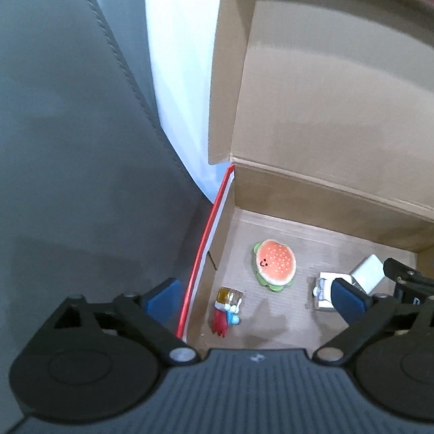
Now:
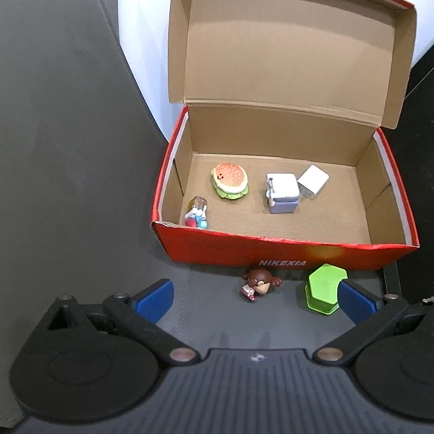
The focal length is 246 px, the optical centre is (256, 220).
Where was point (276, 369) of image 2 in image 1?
on the gripper
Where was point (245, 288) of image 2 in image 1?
hidden
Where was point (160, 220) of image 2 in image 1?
hidden
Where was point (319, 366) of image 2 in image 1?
on the gripper
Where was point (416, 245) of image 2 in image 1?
hidden
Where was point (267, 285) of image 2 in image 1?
hidden
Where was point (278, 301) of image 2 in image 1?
hidden
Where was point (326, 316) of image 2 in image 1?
hidden
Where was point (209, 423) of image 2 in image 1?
on the gripper
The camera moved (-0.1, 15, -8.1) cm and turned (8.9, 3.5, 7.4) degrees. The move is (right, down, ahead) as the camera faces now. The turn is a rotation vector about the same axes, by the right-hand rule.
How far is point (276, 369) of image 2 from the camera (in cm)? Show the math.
In image 1: it moves with the camera, so can't triangulate
Depth by eye ≈ 5.3 cm
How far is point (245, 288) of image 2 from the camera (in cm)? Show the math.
In image 1: hidden, so can't triangulate
Depth by eye ≈ 29.7 cm
